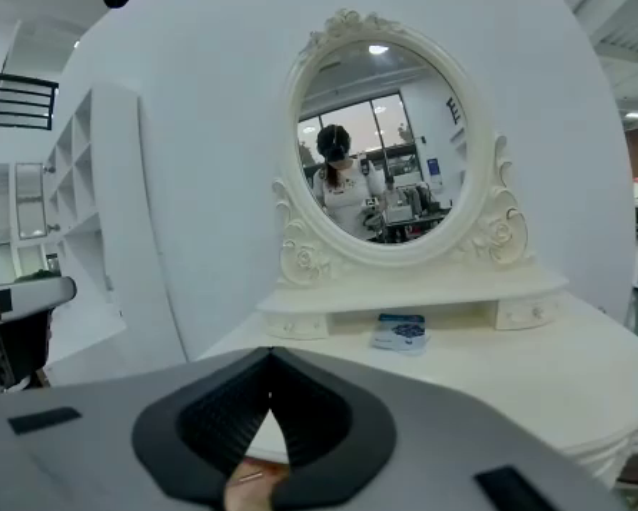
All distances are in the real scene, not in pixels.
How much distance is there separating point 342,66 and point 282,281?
0.646m

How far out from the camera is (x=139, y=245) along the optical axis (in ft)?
2.374

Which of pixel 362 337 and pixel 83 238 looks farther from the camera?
pixel 83 238

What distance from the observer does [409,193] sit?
1.782ft

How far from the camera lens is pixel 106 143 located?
555 millimetres

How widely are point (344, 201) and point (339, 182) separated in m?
0.052

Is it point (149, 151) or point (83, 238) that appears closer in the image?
point (149, 151)

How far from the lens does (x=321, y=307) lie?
19.82 inches

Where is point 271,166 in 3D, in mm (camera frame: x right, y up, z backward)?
(-137, 268, -606)

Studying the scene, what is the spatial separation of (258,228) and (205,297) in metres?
0.391

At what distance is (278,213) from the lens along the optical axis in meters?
0.609

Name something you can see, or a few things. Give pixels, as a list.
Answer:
- mirror [382, 148]

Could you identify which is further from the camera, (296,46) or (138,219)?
(138,219)

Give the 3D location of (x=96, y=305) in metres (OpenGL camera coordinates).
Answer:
(-1.345, -0.351, -0.894)

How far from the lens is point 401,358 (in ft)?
1.355

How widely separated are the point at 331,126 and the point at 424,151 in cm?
25.3

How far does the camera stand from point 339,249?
22.39 inches

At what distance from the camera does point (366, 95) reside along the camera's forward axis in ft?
1.663
